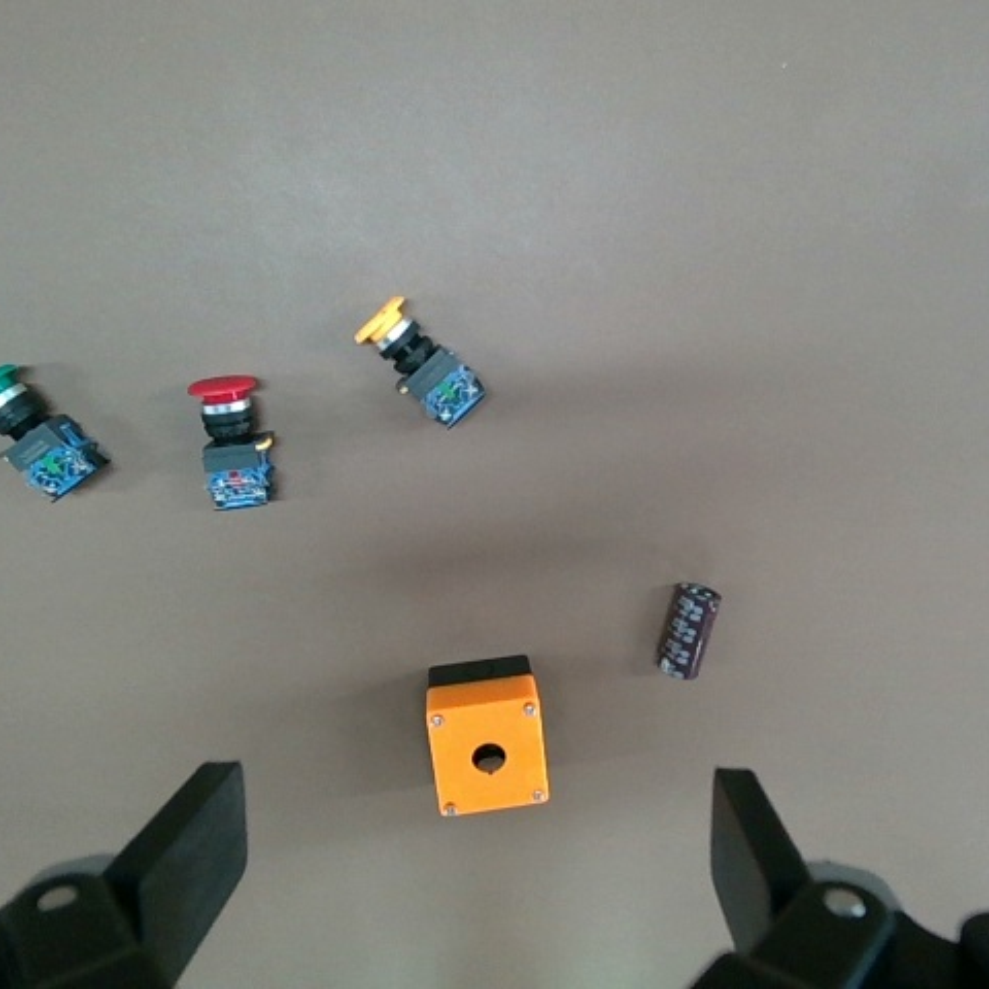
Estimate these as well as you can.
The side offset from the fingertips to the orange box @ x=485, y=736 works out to 20mm left.
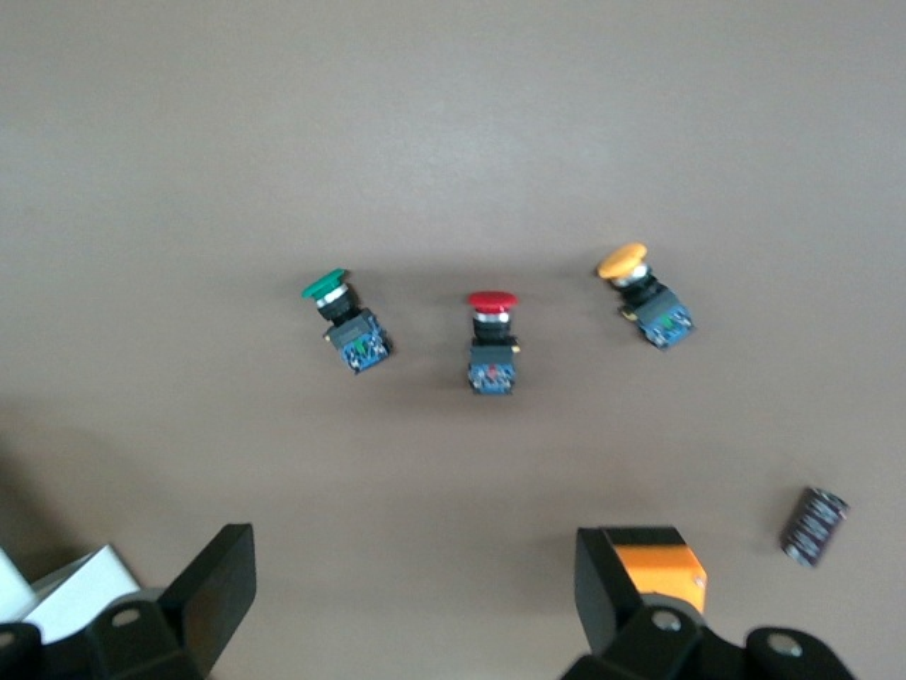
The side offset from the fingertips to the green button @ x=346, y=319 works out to 73mm left.
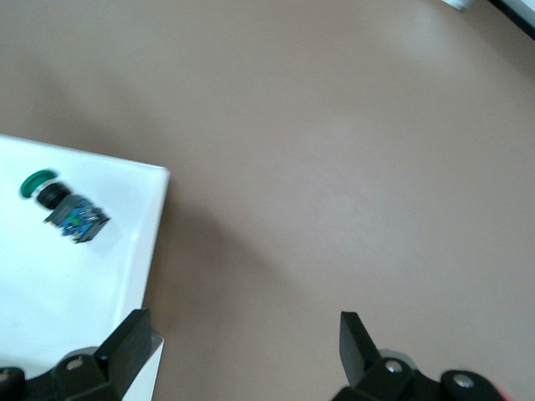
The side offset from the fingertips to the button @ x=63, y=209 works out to 189mm left.
